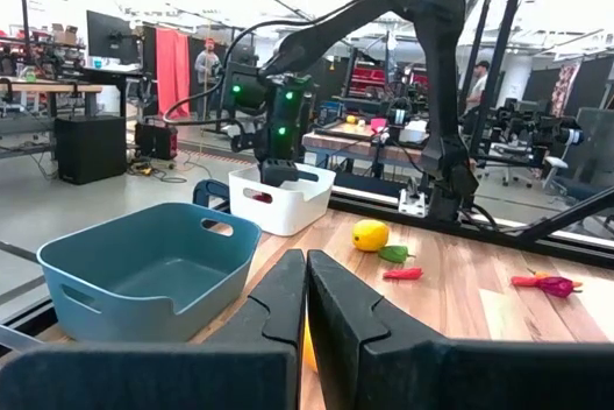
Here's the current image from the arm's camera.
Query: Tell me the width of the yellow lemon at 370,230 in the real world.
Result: 54 millimetres
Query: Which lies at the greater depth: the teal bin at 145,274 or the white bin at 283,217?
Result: the white bin
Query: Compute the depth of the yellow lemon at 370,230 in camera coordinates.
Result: 582 millimetres
